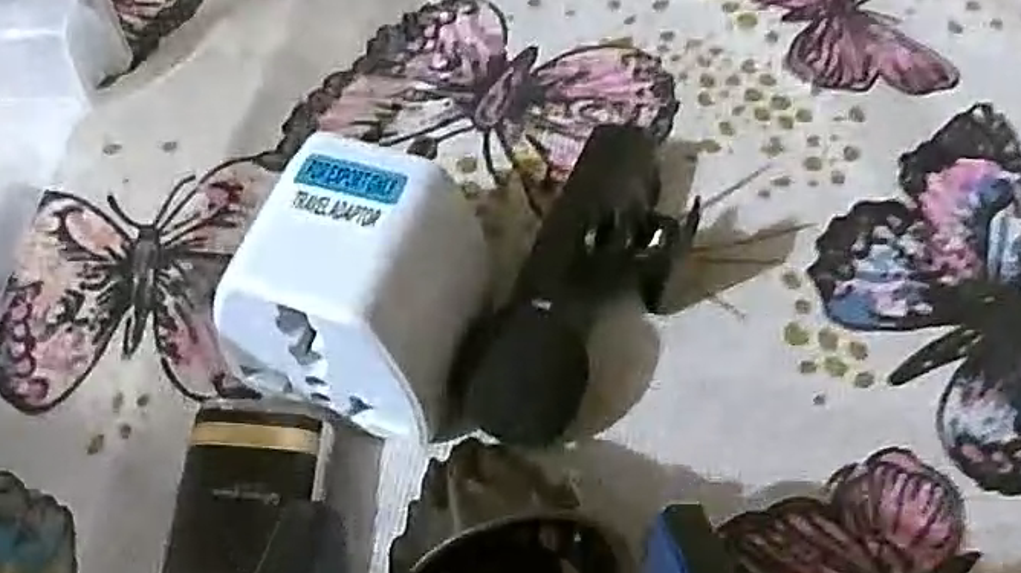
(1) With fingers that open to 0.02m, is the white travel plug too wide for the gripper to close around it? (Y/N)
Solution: Y
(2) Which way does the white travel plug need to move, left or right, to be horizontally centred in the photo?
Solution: right
